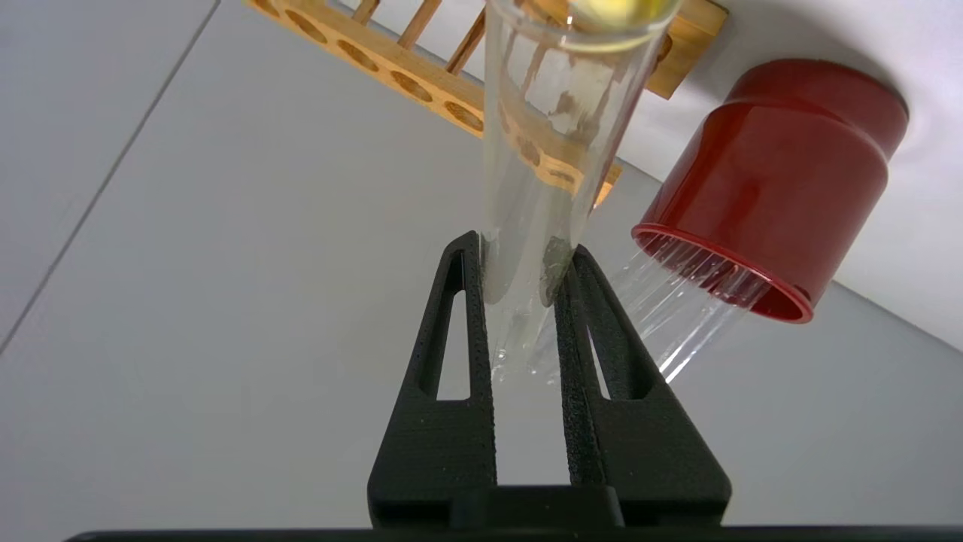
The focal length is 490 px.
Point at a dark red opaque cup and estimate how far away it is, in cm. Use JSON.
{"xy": [776, 188], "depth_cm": 18.1}
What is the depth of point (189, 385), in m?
0.443
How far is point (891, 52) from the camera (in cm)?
17.0
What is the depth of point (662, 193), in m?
0.213
